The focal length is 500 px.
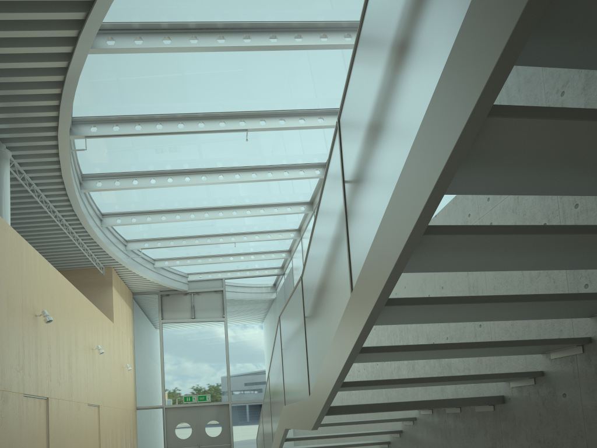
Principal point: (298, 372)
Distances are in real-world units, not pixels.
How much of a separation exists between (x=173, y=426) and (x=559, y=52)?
1461cm

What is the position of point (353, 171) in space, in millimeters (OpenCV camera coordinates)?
(272, -1002, 2469)

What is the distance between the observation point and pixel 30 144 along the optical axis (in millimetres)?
6514

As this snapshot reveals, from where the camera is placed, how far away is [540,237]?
1976 mm

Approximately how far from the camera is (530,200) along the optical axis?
353 cm

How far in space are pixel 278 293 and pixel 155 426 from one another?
5654 mm

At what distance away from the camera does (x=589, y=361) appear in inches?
120

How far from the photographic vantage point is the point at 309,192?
34.2ft

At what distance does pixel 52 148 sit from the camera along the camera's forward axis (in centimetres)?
671

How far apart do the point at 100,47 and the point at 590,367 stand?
18.8 feet

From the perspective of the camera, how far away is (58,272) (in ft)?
26.1

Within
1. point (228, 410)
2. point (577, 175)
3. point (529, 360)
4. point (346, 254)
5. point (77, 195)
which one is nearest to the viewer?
point (577, 175)

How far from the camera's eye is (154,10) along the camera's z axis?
5.22m

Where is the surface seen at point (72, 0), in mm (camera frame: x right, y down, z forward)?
(-2009, -3297, 4392)

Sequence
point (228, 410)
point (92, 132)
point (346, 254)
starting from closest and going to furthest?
point (346, 254) → point (92, 132) → point (228, 410)

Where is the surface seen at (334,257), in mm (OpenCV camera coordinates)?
(212, -679, 2931)

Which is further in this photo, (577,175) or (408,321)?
(408,321)

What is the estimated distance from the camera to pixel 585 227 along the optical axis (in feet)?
6.47

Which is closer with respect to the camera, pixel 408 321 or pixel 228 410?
pixel 408 321

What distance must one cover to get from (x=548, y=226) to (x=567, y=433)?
1.83m

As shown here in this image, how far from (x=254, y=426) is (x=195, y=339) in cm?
326

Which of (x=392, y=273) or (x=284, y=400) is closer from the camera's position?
(x=392, y=273)

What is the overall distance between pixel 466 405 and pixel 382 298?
6.92ft
